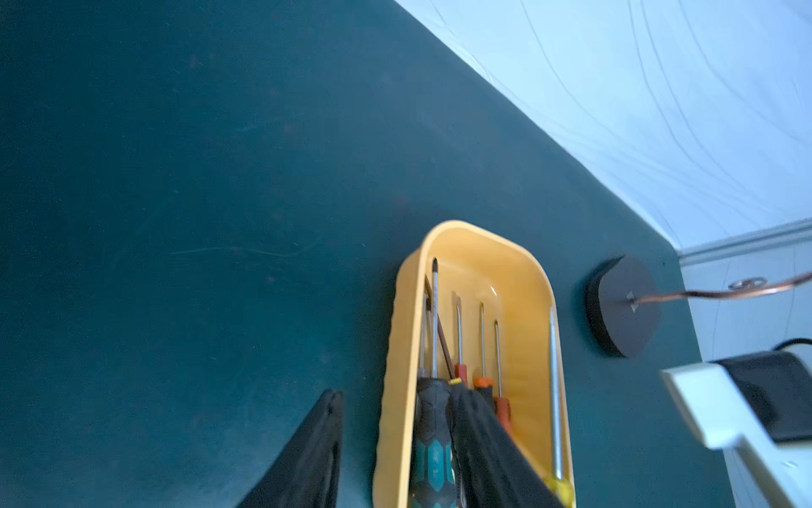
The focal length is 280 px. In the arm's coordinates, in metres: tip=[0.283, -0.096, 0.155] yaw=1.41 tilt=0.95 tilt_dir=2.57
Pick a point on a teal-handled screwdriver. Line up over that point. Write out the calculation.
Teal-handled screwdriver: at (432, 487)
Spot straight below the gripper: (307, 386)
Error right in the picture: about 0.085 m
Error up in the picture: about -0.062 m
Picture right, in the arm's axes = (cos(yaw), sin(yaw)) = (cos(1.41), sin(1.41)) = (0.160, 0.987)
Picture up, in the arm's axes = (-sin(yaw), cos(yaw)) = (-0.987, 0.160)
Move = error right * picture right + error up * picture up = 0.085 * (0.160, 0.987) + (-0.062) * (-0.987, 0.160) = (0.075, 0.074) m
Target = tip + move = (0.283, -0.096) + (0.075, 0.074) = (0.358, -0.022) m
Distance to move = sqrt(0.075^2 + 0.074^2) = 0.105 m
Lined up to begin with (within 0.02 m)? 0.105 >= 0.02, so no
